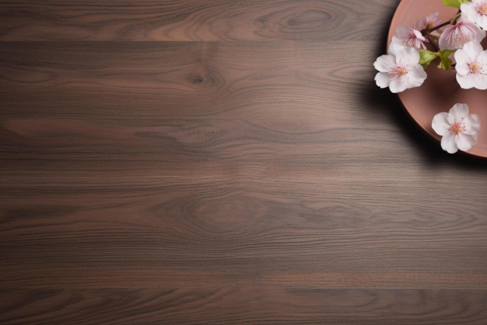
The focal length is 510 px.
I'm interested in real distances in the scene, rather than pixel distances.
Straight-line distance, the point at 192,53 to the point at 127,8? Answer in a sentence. The vector from the point at 192,53 to the point at 127,8 has a length of 0.072 m.
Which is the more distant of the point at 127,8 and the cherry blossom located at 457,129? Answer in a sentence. In terms of distance to the camera, between the point at 127,8 and the cherry blossom located at 457,129 the larger belongs to the point at 127,8.
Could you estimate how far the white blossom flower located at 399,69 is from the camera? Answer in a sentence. The camera depth at the white blossom flower located at 399,69 is 0.388 m.
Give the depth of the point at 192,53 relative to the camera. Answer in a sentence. Seen from the camera, the point at 192,53 lies at a depth of 0.447 m.
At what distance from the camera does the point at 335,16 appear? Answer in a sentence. The point at 335,16 lies at roughly 0.446 m from the camera.
